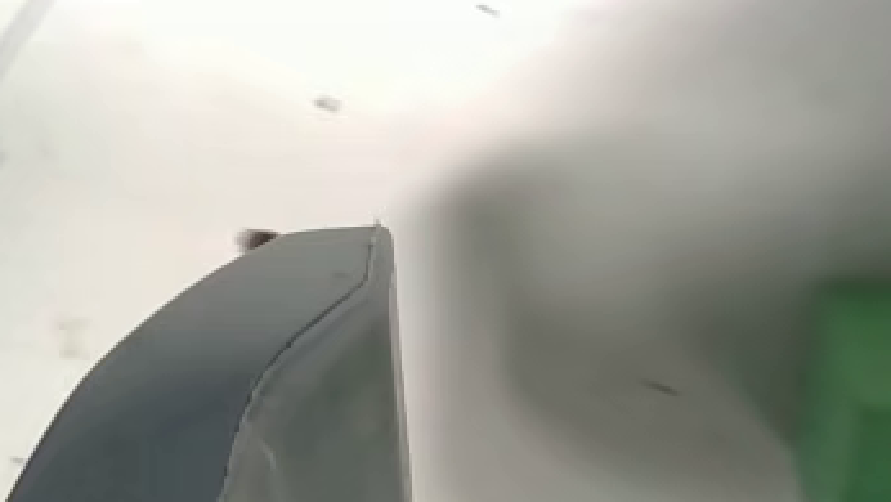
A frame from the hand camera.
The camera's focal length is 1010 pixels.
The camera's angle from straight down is 28°.
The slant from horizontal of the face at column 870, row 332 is 89°.
